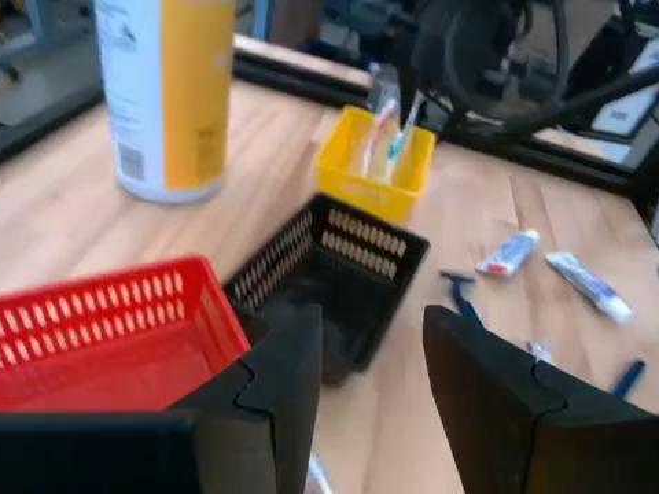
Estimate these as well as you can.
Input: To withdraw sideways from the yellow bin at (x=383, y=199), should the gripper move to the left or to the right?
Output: left
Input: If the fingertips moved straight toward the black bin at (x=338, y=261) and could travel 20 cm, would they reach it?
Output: nope
